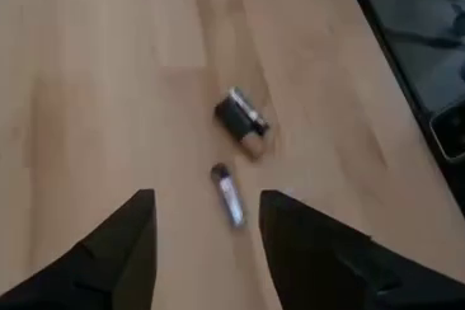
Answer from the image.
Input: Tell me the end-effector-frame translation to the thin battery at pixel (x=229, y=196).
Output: It's 2.7 centimeters right, 7.8 centimeters down and 15.1 centimeters forward in the gripper's frame.
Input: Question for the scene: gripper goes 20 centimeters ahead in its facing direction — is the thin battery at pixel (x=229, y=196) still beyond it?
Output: nope
